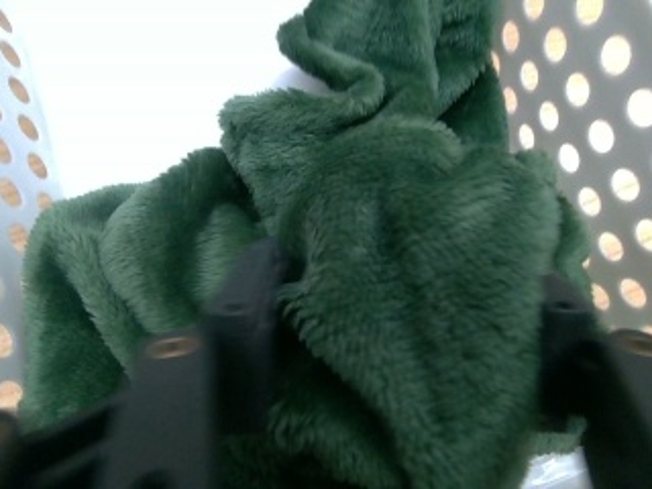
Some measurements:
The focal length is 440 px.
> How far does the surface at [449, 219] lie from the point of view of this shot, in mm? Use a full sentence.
The distance from the camera to the surface at [449, 219] is 83 mm.
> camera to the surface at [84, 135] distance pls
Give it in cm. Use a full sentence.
The range from the camera to the surface at [84, 135] is 16.2 cm.
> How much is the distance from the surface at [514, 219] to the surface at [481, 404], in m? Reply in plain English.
Straight-line distance, the surface at [514, 219] to the surface at [481, 404]: 0.035 m.
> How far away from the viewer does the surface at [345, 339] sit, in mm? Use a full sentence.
Relative to the camera, the surface at [345, 339] sits at a depth of 78 mm.
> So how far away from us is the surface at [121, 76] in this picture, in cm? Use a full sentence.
The surface at [121, 76] lies at roughly 16.6 cm from the camera.
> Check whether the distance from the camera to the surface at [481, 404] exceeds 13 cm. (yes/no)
no
